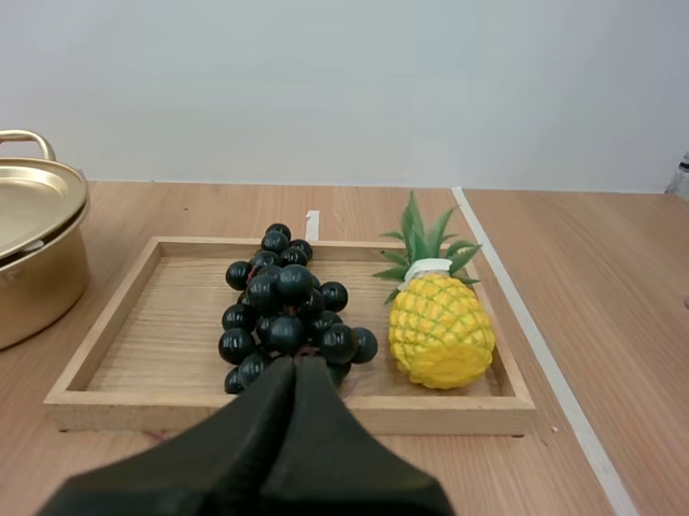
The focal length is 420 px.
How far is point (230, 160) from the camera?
1.516ft

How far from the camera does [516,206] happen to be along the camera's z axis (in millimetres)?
458

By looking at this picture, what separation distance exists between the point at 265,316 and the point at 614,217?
1.312ft

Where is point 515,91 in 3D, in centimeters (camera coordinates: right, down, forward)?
(17.3, -17.6, 42.6)

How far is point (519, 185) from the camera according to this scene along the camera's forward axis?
48.9cm

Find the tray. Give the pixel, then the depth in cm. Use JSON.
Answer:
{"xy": [125, 349], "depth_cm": 26.6}

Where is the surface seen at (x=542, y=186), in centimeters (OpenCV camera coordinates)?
(23.0, -9.0, 49.1)

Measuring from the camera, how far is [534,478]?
0.217 meters

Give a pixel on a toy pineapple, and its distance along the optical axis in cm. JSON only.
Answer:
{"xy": [439, 328], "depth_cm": 21.9}

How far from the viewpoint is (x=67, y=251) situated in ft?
0.907

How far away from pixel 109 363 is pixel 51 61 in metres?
0.324

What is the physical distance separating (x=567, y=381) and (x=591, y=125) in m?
0.315

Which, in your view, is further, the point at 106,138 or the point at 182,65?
the point at 106,138

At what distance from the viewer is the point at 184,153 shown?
45.6 cm

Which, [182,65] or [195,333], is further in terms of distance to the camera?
[182,65]

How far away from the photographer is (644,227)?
17.04 inches

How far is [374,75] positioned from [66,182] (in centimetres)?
28.8

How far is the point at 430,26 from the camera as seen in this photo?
1.276 ft

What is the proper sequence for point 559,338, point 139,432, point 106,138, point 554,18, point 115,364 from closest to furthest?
point 139,432
point 115,364
point 559,338
point 554,18
point 106,138
